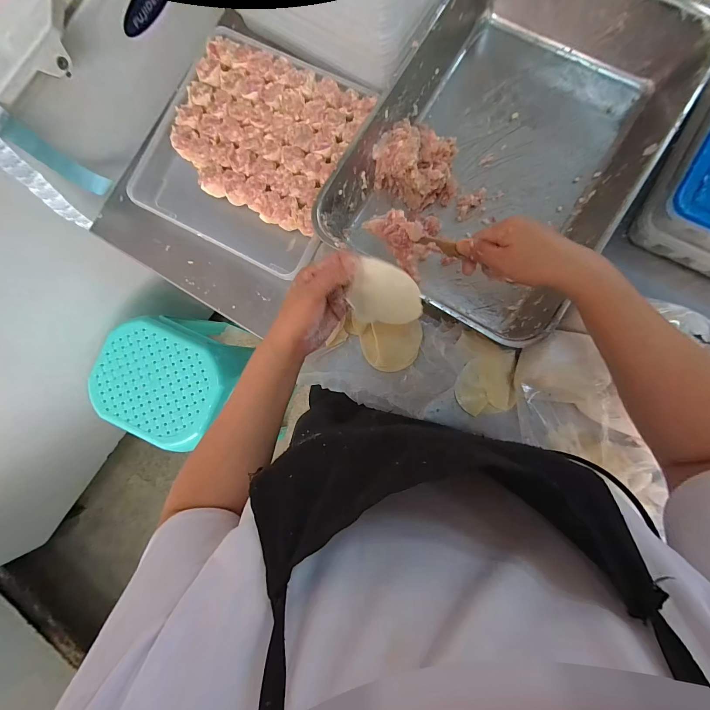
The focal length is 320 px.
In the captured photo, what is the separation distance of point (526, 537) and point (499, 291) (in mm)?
344

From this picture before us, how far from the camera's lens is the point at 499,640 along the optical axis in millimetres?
154

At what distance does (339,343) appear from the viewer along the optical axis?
485 millimetres

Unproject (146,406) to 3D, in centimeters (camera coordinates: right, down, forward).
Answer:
(-48.6, 12.1, 75.7)

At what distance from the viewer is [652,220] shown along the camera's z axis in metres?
0.415

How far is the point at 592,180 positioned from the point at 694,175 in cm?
10.9

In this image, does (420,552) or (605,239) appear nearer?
(420,552)

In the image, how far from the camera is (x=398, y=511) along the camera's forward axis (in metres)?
0.204

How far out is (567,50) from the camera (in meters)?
0.471

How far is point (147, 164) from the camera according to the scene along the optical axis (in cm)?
50.1

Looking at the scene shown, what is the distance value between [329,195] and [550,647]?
0.461m

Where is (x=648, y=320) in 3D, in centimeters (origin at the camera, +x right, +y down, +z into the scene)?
(25.5, -3.0, 28.2)

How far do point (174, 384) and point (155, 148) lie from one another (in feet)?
1.563

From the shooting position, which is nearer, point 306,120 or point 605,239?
point 605,239

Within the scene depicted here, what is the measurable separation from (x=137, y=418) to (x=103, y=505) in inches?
35.05

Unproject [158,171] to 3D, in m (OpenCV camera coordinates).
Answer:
(-0.311, -0.291, 0.515)

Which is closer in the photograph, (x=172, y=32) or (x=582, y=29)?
(x=582, y=29)

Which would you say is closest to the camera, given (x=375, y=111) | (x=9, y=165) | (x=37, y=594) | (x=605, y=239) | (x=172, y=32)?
(x=605, y=239)

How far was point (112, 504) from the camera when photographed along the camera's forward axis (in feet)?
4.334

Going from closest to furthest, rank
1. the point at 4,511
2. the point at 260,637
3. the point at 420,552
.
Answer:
the point at 260,637 < the point at 420,552 < the point at 4,511

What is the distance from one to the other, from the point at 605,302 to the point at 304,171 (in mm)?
413

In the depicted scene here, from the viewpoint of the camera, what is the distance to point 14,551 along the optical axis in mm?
1056

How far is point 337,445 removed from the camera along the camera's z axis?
247 mm
